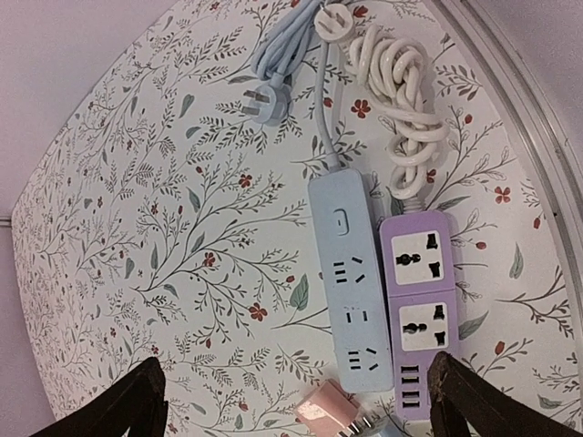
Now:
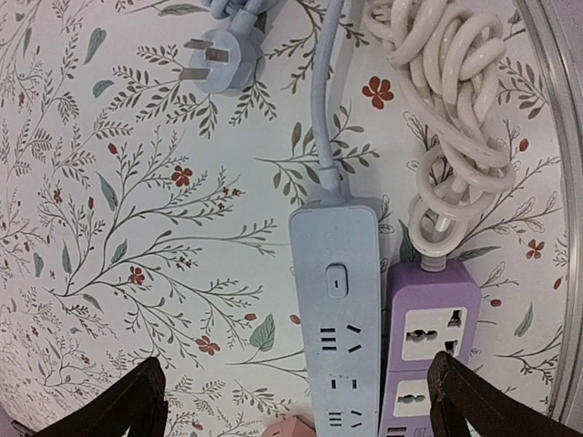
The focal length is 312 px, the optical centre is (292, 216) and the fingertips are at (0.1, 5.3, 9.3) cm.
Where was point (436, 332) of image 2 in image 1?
[419, 255]
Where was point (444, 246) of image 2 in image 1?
[411, 187]
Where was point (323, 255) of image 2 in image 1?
[330, 205]
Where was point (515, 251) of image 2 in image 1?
[484, 198]
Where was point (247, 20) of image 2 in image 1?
[278, 78]
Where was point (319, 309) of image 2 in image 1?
[331, 247]
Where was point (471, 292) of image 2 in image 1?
[438, 218]
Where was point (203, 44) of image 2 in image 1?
[254, 93]
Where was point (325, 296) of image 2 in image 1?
[334, 235]
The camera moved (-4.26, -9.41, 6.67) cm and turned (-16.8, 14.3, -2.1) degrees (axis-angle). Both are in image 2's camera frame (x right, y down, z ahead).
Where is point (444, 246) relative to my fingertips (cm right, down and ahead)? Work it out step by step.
In image 1: (411, 187)
Lens distortion: noticeable, but triangulation still works here
With the camera's turn undone = (411, 187) rotated by (16.8, -14.3, 2.1) degrees = (335, 97)
Disparity in y = 97 − 246 = -149 px
Pixels from centre = 97 − 216 = -119 px
Depth = (focal length × move down − pixels from centre × move ahead) / disparity = (312 × (-9.41) − (-119) × 6.67) / (-149) = (-2935.92 − (-793.73)) / (-149) = -2142.19 / (-149) = 14.4 cm
Right of the camera ≈ 7.6 cm
Down from the camera ≈ 1.5 cm
From the fingertips = (right, down, depth) − fingertips = (7.6, 1.5, 14.4) − (0.1, 5.3, 9.3) = (7.5, -3.8, 5.1) cm
Between the fingers? no
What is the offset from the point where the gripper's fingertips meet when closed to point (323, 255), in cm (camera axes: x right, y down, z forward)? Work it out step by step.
In image 1: (330, 205)
Lens distortion: small
With the camera's turn undone = (330, 205) rotated by (16.8, -14.3, 2.1) degrees = (253, 109)
Disparity in y = 109 − 255 = -146 px
Pixels from centre = 109 − 216 = -107 px
Depth = (focal length × move down − pixels from centre × move ahead) / disparity = (312 × (-9.41) − (-107) × 6.67) / (-146) = (-2935.92 − (-713.69)) / (-146) = -2222.23 / (-146) = 15.2 cm
Right of the camera = (x − centre x) × depth / focal length = (323 − 292) × 15.2 / 312 = 1.5 cm
Down from the camera = (y − centre y) × depth / focal length = (255 − 216) × 15.2 / 312 = 1.9 cm
From the fingertips = (right, down, depth) − fingertips = (1.5, 1.9, 15.2) − (0.1, 5.3, 9.3) = (1.4, -3.4, 5.9) cm
Between the fingers? no
